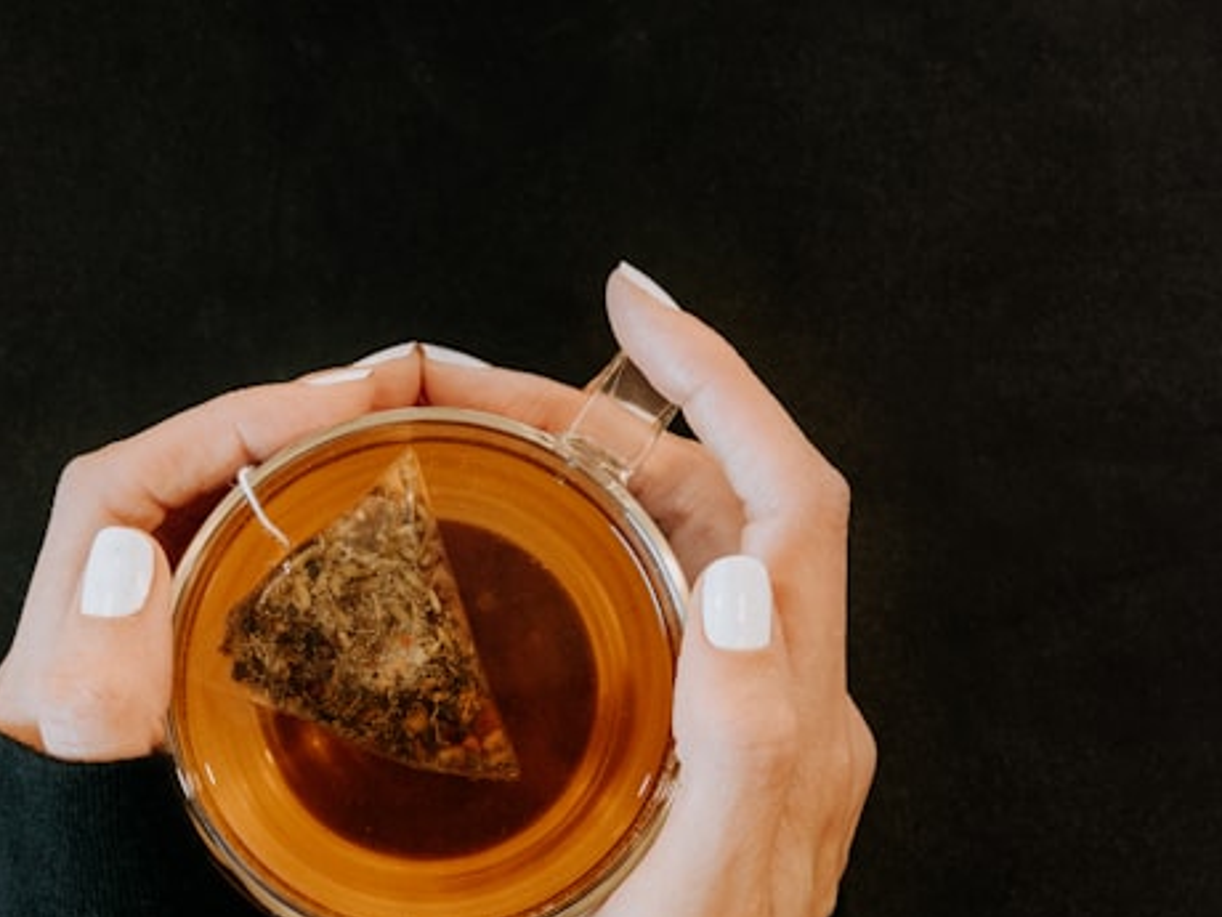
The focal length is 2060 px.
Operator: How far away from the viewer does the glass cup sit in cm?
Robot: It's roughly 36.0 centimetres from the lens.
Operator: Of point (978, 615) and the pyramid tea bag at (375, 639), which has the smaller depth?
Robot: Pretty sure it's the pyramid tea bag at (375, 639).
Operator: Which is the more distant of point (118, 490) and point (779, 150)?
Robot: That's point (779, 150).
